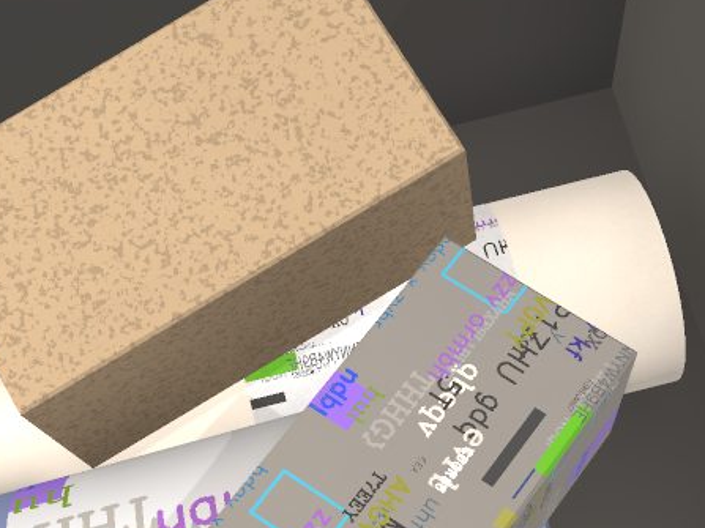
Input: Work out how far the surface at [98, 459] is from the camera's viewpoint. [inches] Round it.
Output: around 17 inches
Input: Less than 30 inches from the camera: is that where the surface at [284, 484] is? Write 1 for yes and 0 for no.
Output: 1
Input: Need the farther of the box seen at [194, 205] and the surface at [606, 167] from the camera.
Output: the surface at [606, 167]
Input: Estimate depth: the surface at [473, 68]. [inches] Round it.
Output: around 21 inches
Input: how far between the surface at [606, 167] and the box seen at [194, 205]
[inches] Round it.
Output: around 8 inches
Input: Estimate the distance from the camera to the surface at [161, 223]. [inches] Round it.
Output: around 15 inches
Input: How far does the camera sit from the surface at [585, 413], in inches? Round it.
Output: around 14 inches
